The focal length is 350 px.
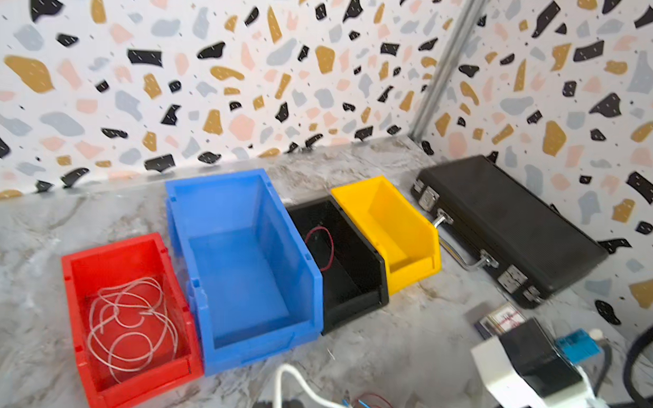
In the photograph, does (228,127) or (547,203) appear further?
(547,203)

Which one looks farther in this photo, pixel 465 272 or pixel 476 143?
pixel 476 143

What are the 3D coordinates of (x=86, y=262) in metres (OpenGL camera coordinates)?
(-0.299, -0.067, -0.400)

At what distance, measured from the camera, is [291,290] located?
19.23 inches

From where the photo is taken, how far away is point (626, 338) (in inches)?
28.10

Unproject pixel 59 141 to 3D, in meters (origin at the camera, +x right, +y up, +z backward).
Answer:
(-0.425, 0.094, -0.514)

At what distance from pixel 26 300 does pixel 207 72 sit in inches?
16.59

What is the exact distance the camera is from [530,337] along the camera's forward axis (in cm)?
23.1

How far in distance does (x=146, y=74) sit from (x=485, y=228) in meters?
0.619

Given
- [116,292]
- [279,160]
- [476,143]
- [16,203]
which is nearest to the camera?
[116,292]

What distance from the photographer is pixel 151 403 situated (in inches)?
14.84

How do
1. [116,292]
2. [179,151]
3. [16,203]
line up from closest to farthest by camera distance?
1. [116,292]
2. [16,203]
3. [179,151]

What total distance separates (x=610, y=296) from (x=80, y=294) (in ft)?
2.914

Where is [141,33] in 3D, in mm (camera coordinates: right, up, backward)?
(-275, 236, -498)

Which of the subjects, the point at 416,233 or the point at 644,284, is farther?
the point at 644,284

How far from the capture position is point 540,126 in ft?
2.532

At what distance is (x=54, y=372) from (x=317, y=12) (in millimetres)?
645

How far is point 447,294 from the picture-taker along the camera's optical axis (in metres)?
0.617

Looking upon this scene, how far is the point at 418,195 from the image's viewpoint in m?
0.758

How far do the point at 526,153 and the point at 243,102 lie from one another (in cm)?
58.6

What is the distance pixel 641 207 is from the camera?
2.199 feet

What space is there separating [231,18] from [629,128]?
0.675 meters

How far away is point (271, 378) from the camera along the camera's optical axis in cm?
43.8
